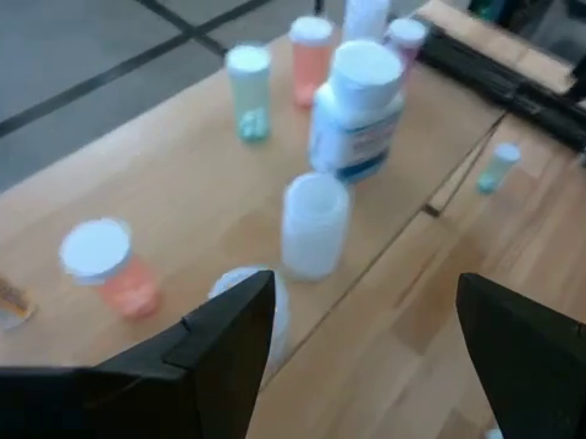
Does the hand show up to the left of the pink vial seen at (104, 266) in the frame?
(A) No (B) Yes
(A)
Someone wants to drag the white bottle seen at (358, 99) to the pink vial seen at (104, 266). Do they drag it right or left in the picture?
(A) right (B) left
(B)
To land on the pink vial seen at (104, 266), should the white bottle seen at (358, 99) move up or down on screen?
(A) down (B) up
(A)
